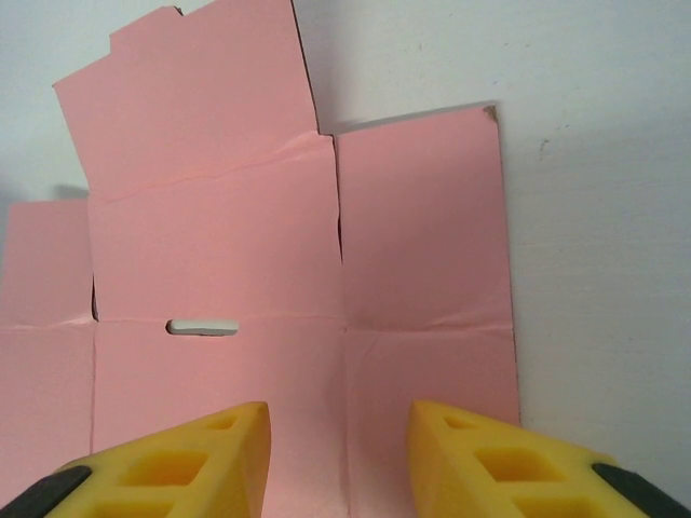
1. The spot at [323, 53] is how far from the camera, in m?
It's 0.112 m away.
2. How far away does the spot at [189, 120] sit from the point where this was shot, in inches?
Estimated at 4.7 in.
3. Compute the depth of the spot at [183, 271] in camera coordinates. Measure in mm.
Close to 122 mm.
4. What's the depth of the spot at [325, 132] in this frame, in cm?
Around 10.5 cm.
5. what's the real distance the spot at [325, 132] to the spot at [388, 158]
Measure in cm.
Estimated: 1.9 cm.
